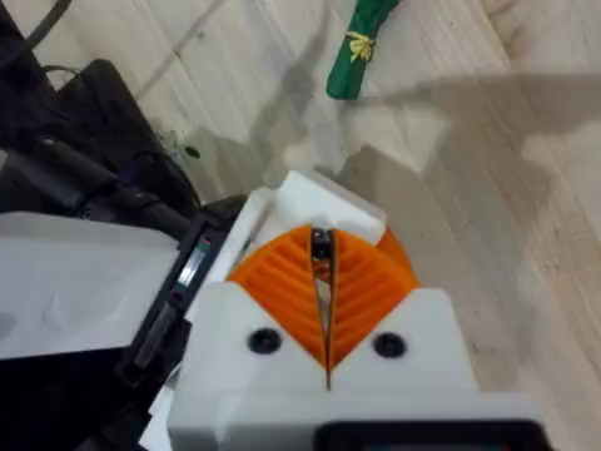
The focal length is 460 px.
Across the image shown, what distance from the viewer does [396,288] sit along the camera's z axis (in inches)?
6.47

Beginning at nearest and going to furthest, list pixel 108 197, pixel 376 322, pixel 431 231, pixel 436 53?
pixel 376 322, pixel 108 197, pixel 436 53, pixel 431 231

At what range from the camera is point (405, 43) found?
34.0cm

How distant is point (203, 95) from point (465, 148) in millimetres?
225

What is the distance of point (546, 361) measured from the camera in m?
0.37

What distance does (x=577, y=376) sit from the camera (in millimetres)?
365

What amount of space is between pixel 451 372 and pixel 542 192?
0.866ft

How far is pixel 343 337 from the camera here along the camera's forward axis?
150 mm

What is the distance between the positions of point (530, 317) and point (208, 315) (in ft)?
1.00

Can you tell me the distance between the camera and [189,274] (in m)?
0.21

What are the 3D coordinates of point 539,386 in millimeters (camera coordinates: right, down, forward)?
(199, 134, 377)

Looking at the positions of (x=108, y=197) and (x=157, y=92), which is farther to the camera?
(x=157, y=92)

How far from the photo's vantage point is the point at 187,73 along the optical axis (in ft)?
1.31

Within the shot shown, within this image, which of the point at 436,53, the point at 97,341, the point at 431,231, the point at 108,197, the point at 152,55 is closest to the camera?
the point at 97,341

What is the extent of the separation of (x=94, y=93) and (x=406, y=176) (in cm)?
28.9

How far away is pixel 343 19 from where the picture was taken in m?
0.35

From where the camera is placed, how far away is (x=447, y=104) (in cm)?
34.3

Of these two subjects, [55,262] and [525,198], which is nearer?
[55,262]

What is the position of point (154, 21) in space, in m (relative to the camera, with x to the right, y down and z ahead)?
(-0.126, -0.177, 0.398)

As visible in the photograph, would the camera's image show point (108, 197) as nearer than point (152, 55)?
Yes

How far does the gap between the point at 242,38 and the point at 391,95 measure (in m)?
0.13

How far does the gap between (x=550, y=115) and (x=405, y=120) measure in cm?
10.3

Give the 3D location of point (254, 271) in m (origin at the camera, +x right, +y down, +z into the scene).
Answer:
(-0.017, 0.017, 0.172)
